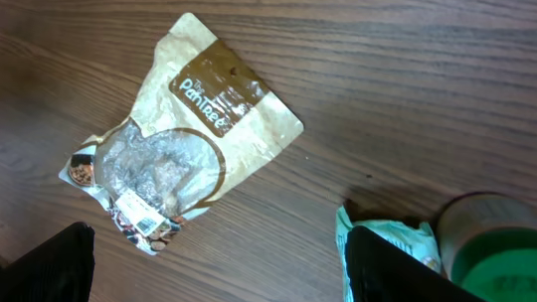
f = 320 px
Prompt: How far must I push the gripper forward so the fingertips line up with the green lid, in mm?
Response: Around 43mm forward.

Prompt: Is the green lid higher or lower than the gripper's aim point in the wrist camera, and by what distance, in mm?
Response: 67mm down in the wrist view.

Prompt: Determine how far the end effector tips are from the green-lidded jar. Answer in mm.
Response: It measures 170mm.

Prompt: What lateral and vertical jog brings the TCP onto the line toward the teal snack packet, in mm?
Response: Translate 127mm to the right and 94mm down.

